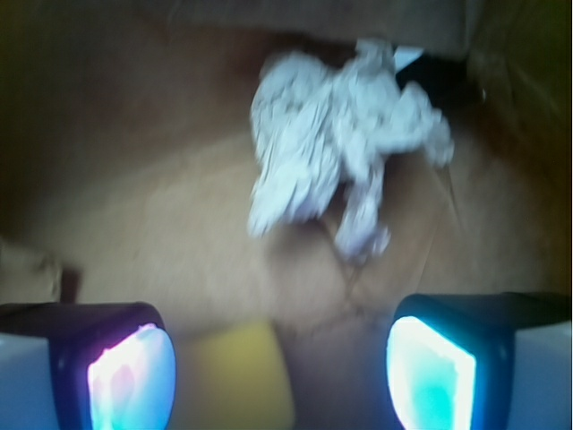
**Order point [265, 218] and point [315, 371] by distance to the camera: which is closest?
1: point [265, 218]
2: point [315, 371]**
1

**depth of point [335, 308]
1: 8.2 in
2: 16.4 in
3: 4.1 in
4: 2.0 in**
3

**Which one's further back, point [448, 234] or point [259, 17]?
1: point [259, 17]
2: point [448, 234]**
2

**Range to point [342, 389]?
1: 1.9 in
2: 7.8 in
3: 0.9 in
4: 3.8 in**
4

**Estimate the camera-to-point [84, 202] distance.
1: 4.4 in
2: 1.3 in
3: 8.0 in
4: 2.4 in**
1

